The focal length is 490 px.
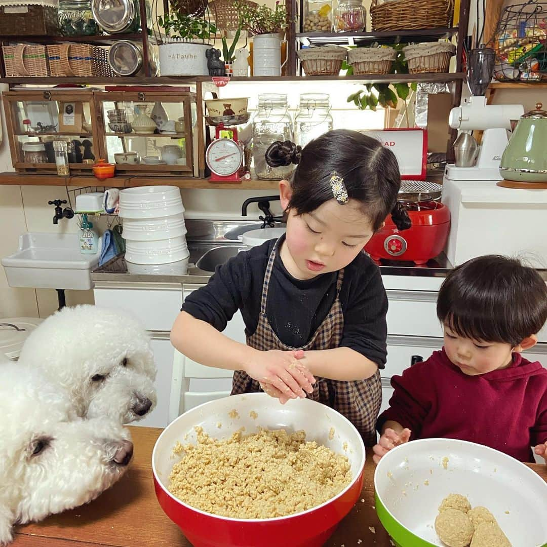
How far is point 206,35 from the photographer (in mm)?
2066

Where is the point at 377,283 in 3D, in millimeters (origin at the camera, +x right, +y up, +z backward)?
(205, -20, -964)

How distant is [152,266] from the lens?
2.04 meters

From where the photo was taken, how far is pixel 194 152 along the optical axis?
2.22 meters

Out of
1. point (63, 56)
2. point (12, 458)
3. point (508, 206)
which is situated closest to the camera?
point (12, 458)

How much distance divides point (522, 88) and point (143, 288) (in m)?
1.81

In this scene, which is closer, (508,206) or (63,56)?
(508,206)

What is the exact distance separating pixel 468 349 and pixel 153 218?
57.8 inches

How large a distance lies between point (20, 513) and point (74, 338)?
0.30 m

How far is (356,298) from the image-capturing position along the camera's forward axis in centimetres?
96

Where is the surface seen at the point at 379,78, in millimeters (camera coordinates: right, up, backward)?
(437, 804, -2018)

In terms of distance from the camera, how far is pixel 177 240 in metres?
2.11

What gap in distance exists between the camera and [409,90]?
224 cm

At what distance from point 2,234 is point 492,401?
257 cm

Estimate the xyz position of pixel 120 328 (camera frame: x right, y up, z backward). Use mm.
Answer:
(-298, -108, -952)

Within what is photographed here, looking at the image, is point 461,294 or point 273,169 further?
point 273,169

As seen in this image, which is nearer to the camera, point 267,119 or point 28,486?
point 28,486

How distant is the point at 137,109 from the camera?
2.17 meters

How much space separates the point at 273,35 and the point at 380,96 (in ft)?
1.78

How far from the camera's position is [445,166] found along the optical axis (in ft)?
7.07

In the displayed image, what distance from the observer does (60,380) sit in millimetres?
851

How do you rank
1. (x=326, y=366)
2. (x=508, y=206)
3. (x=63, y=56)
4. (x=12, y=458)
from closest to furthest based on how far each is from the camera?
(x=12, y=458) < (x=326, y=366) < (x=508, y=206) < (x=63, y=56)

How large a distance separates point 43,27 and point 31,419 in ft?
6.60
